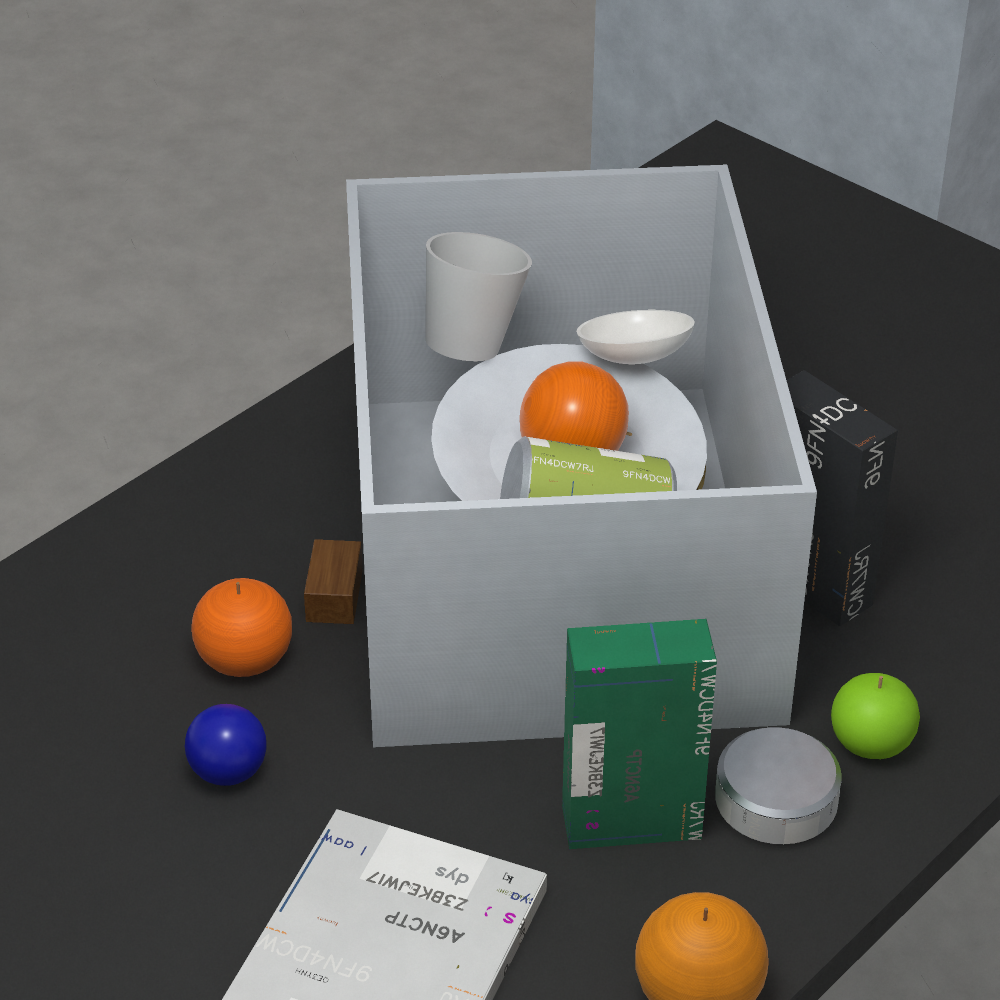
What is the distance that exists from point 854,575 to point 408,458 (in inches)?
15.34

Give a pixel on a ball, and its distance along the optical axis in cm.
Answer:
(225,744), 161.4 cm

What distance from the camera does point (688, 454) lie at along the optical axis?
1746 millimetres

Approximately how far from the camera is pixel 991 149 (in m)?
3.057

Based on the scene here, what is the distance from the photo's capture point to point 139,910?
1566 millimetres

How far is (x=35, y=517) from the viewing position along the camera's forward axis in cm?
298.1

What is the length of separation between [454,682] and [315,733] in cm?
11.8

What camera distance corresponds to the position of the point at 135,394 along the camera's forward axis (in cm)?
317.3

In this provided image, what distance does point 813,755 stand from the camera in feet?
5.336

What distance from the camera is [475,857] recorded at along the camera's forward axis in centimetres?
157.9

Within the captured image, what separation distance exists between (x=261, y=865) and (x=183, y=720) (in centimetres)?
15.2

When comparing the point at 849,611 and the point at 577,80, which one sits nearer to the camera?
the point at 849,611

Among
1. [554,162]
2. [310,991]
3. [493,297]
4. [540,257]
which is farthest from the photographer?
[554,162]

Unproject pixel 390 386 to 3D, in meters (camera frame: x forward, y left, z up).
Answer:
(1.965, 0.091, 0.095)

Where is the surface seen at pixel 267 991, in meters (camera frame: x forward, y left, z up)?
(1.494, 0.147, -0.312)

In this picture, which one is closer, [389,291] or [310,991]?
[310,991]

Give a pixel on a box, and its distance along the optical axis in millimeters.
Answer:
(637, 732), 1538 millimeters

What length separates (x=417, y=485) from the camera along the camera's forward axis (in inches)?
74.61

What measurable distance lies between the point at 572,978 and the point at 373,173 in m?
2.230
